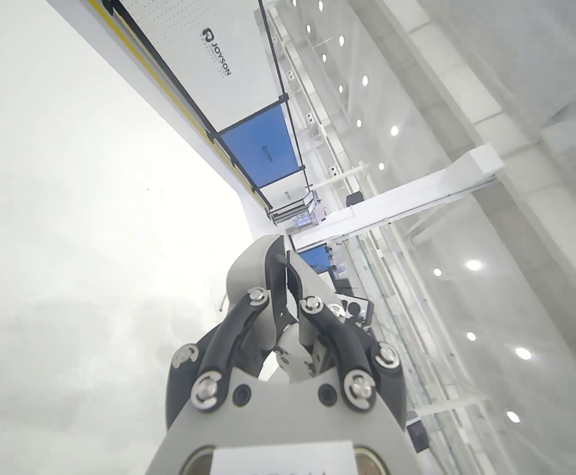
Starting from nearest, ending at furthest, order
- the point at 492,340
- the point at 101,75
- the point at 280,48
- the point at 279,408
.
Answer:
the point at 279,408, the point at 101,75, the point at 492,340, the point at 280,48

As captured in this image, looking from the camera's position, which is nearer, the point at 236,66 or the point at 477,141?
the point at 236,66

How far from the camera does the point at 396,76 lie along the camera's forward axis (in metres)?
3.43

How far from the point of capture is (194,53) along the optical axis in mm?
1531

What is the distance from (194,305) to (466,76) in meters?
4.11

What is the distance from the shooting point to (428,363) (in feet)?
14.97

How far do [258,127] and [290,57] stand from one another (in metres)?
4.65

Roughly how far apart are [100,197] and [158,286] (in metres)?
0.12

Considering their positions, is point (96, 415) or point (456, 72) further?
point (456, 72)

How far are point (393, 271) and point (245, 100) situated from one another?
16.185 ft

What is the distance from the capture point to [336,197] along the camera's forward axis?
17.576 feet

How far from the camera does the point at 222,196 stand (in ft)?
1.91

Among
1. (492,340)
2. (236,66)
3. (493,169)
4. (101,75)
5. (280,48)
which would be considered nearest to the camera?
(101,75)

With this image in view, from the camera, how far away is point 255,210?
3160 mm

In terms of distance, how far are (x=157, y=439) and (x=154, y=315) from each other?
0.12 meters

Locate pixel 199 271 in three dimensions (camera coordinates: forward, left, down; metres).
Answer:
(0.362, 0.153, 0.038)

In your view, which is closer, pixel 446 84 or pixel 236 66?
pixel 236 66

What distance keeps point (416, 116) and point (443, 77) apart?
2.306 ft

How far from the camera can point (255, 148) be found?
252.2 cm

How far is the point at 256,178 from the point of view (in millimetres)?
3047

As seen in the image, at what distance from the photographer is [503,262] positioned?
9.393ft

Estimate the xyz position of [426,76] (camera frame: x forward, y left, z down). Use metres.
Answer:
(2.956, -2.108, -2.602)

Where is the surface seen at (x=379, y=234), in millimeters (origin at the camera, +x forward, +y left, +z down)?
(5403, -2513, -415)
